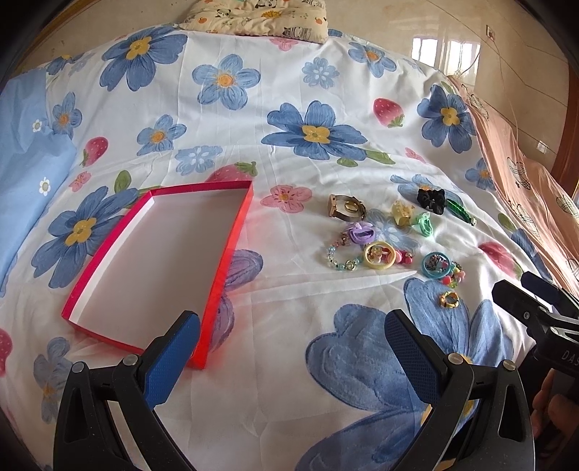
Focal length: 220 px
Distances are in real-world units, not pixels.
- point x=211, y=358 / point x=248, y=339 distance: 4.1 centimetres
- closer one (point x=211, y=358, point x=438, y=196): Point x=211, y=358
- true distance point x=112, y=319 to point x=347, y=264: 31.6 centimetres
